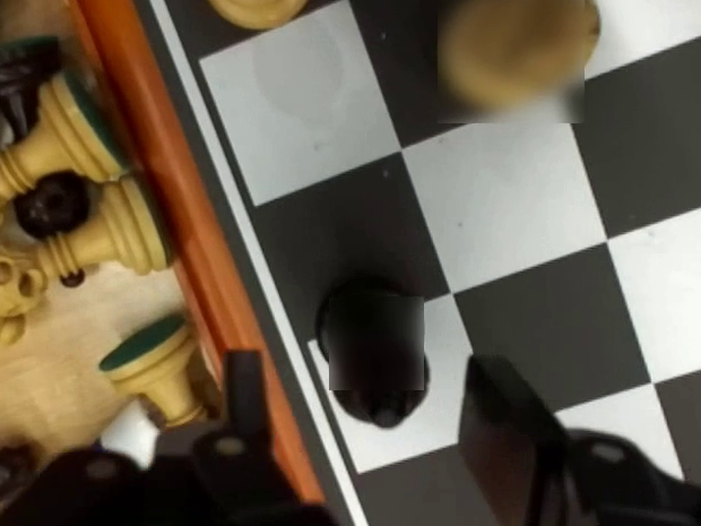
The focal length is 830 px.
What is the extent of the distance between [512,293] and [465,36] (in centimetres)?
6.6

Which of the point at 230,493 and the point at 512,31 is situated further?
the point at 512,31

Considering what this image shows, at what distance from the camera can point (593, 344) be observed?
0.23 metres

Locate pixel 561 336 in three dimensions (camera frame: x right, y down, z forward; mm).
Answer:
(54, 19, 226)

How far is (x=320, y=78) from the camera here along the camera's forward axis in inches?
8.41

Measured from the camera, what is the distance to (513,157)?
0.715 feet

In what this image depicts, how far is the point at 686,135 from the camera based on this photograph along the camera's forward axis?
0.22 meters

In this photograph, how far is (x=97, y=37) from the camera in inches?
8.48

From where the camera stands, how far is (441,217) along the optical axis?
220mm

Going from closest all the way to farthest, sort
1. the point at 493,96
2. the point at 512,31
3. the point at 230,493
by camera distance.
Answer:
the point at 230,493
the point at 512,31
the point at 493,96

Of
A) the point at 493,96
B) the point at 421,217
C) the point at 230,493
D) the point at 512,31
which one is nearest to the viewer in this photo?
the point at 230,493

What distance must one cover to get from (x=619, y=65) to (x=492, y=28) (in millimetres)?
59

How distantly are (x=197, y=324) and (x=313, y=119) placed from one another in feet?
0.21

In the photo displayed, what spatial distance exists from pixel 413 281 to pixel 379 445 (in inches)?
1.84

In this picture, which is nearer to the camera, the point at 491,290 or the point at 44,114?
the point at 44,114

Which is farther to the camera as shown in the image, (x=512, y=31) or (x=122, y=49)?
(x=122, y=49)

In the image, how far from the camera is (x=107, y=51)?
0.706 feet

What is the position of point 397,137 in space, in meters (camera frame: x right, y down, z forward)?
(0.011, -0.032, 0.217)

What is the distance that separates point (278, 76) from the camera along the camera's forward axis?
0.21 m

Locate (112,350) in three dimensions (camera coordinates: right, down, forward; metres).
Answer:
(-0.072, 0.026, 0.244)

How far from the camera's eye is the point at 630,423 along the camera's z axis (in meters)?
0.23

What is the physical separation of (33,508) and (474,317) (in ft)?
0.47

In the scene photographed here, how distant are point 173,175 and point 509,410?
11.1 centimetres
